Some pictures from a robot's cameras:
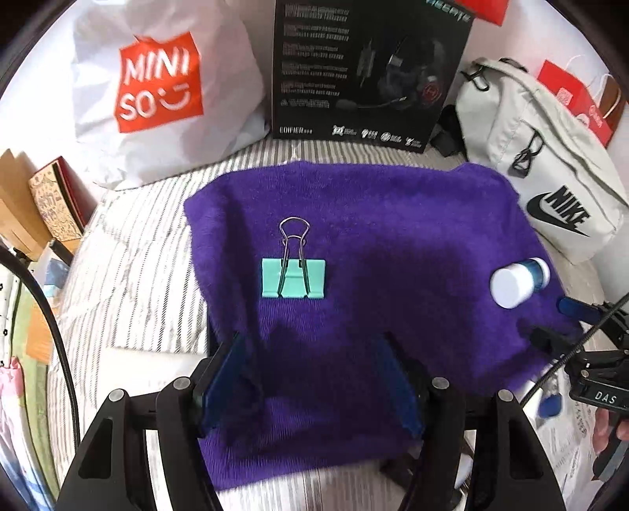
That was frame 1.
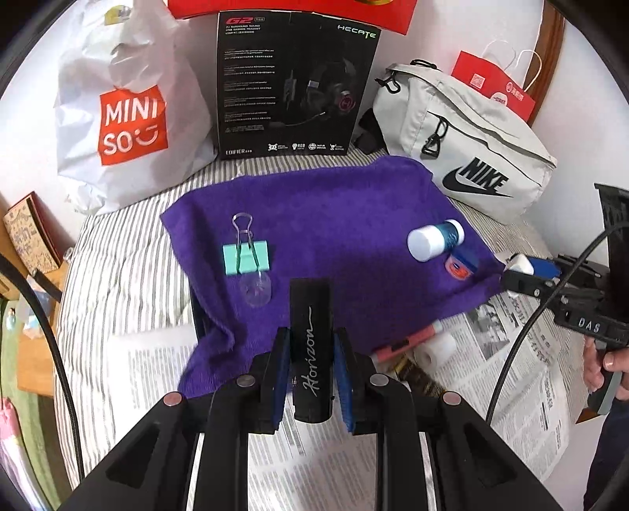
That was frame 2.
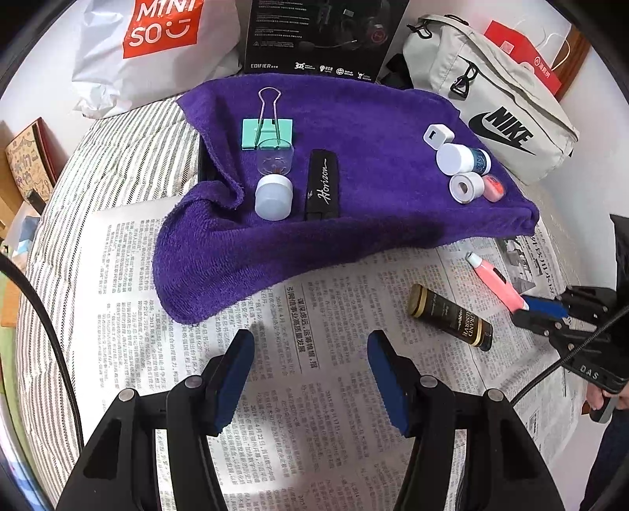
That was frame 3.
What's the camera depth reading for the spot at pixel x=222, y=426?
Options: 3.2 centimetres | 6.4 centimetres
6.4 centimetres
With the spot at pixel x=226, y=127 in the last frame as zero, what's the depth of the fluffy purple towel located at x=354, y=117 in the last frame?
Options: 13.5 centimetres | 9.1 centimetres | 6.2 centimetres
6.2 centimetres
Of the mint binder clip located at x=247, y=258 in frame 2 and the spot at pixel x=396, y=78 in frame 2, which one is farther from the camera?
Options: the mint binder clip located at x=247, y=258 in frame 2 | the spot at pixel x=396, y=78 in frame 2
the spot at pixel x=396, y=78 in frame 2
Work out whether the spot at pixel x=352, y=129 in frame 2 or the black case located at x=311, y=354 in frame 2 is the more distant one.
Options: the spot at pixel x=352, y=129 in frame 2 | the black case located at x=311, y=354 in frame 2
the spot at pixel x=352, y=129 in frame 2
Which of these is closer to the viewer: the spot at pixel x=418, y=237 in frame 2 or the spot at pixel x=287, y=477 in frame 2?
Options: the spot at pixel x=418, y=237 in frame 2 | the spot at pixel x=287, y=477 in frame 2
the spot at pixel x=287, y=477 in frame 2
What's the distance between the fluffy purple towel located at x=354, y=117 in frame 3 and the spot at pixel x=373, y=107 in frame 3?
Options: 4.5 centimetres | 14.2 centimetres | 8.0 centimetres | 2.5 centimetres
4.5 centimetres
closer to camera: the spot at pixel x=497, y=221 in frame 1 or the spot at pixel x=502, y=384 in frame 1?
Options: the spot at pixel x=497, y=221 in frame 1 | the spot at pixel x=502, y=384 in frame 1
the spot at pixel x=502, y=384 in frame 1
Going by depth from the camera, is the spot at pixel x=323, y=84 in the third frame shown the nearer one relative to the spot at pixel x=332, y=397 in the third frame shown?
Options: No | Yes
No
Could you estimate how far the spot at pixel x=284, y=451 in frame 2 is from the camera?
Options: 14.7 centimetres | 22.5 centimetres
14.7 centimetres
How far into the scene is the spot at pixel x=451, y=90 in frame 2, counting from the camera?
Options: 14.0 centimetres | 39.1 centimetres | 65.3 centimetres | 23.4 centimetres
23.4 centimetres
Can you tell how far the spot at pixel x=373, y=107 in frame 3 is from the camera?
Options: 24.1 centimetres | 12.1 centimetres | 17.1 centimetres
24.1 centimetres
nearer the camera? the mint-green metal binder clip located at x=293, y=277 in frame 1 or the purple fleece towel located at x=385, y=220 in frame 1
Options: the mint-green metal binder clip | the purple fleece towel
the mint-green metal binder clip
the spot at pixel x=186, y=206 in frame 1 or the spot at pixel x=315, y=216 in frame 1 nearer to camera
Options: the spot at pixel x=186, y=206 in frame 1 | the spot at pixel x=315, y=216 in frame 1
the spot at pixel x=186, y=206 in frame 1
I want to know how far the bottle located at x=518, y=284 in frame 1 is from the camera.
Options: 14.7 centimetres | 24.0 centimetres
14.7 centimetres
